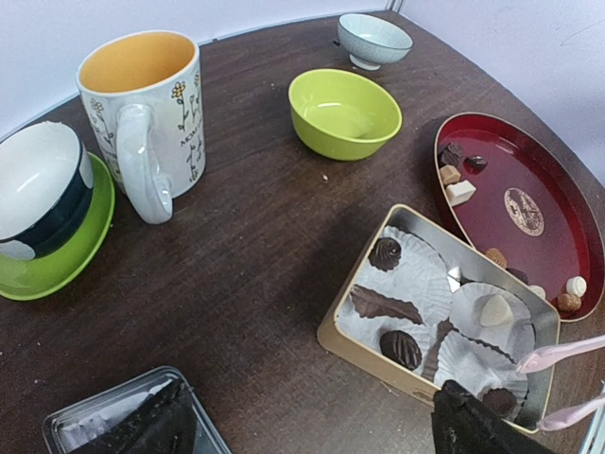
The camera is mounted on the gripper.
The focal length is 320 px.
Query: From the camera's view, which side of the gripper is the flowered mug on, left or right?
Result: left
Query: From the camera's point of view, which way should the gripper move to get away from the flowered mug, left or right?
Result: right
